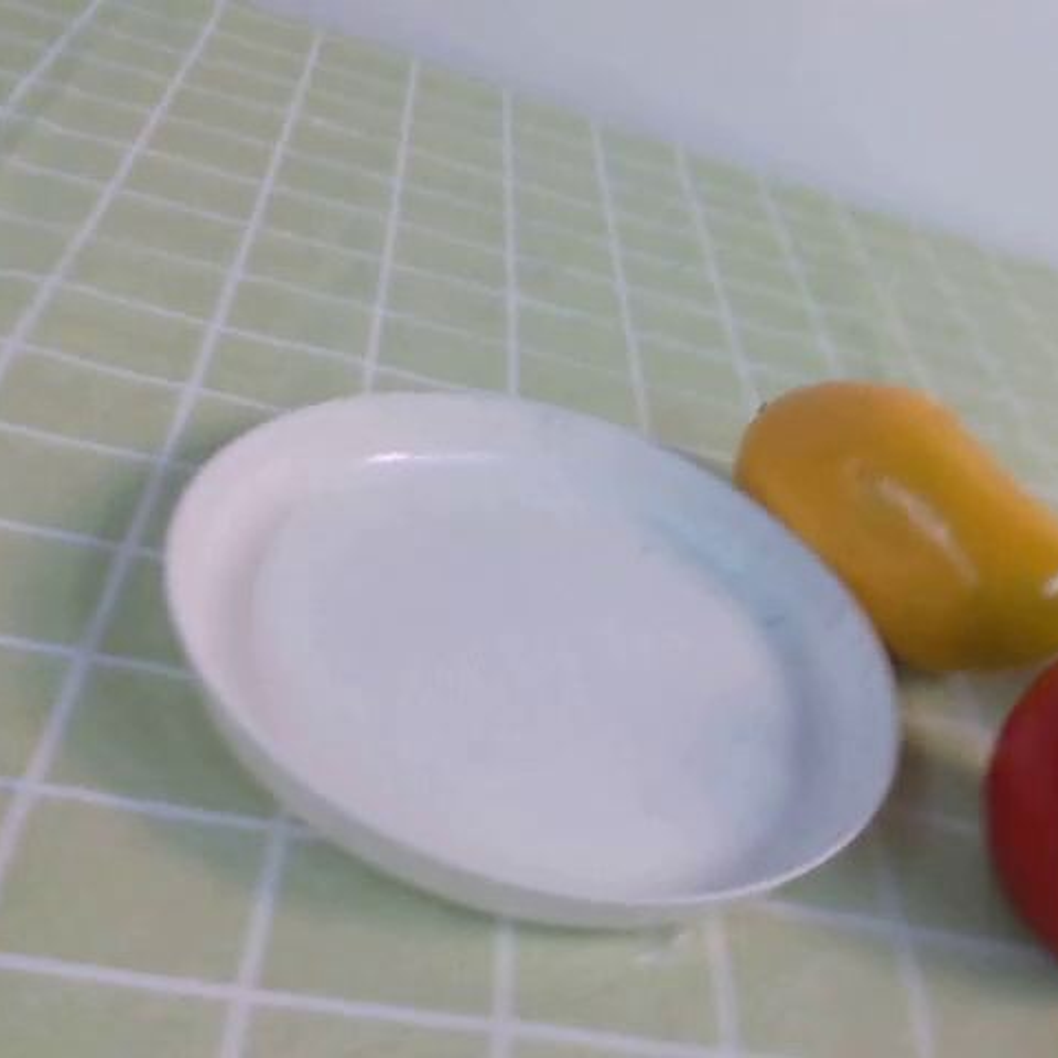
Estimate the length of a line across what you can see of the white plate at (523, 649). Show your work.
True size ≈ 17.6 cm
Edges: (166, 550), (893, 774)
Apparent size = sqrt((893 - 166)^2 + (774 - 550)^2) = 761 px
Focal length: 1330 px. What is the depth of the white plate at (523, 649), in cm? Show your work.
Depth = focal length * true size / apparent size = 1330 * 17.6 / 761 = 30.8 cm
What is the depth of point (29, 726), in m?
0.268
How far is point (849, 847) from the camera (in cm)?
32.4
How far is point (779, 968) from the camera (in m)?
0.287
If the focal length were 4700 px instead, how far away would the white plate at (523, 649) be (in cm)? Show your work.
Depth = focal length * true size / apparent size = 4700 * 17.6 / 761 = 108.7 cm
